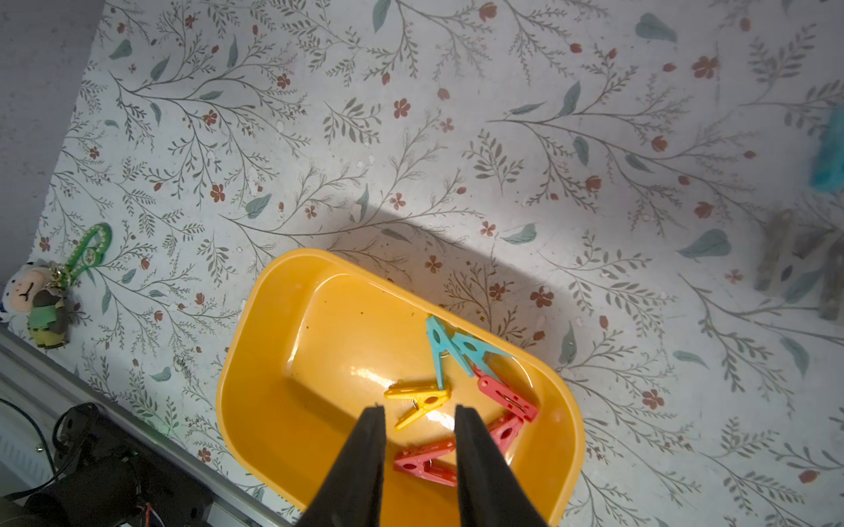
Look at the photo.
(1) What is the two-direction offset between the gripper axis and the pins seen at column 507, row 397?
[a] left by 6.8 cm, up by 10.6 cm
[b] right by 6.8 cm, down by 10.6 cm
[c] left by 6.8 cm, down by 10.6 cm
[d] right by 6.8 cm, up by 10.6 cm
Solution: [b] right by 6.8 cm, down by 10.6 cm
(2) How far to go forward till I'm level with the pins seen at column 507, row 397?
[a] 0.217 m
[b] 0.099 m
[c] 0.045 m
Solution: [b] 0.099 m
